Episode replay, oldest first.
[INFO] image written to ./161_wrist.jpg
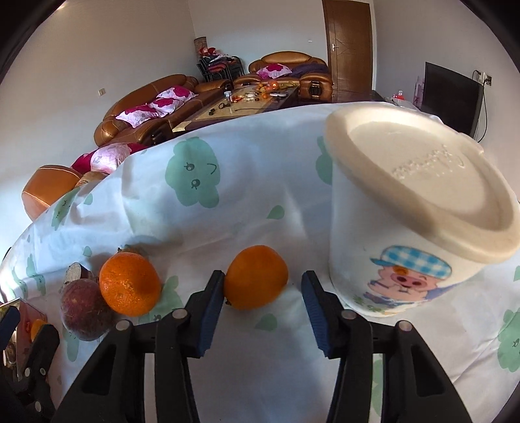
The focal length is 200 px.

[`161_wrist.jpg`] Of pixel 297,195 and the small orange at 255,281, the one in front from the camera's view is the small orange at 255,281.
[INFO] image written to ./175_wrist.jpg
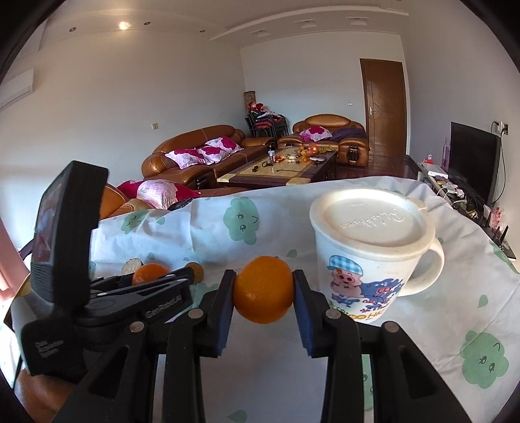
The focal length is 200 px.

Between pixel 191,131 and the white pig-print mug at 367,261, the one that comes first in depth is the white pig-print mug at 367,261.
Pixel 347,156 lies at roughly two hundred eighty centimetres from the camera.
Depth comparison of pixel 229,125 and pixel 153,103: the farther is pixel 229,125.
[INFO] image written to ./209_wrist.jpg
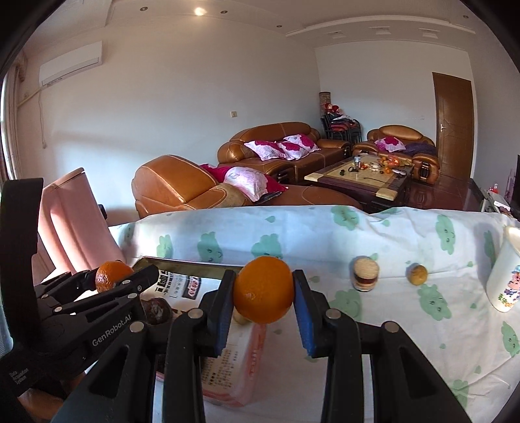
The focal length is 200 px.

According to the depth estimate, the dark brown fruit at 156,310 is twenty centimetres from the camera.
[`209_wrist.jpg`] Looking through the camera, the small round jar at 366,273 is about twenty-one centimetres away.
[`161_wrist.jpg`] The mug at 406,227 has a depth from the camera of four centimetres.
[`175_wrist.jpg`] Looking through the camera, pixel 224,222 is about twenty-five centimetres away.
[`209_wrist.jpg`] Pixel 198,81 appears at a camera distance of two hundred two centimetres.
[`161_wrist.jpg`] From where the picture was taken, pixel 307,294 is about ten centimetres away.
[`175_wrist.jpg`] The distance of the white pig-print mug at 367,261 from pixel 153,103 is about three hundred sixteen centimetres.
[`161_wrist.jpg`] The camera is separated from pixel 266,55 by two hundred sixty-five centimetres.
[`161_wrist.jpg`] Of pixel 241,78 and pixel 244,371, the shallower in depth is pixel 244,371.
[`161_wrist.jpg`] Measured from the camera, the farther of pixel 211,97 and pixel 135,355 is pixel 211,97.
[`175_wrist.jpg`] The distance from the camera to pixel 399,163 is three hundred thirteen centimetres.
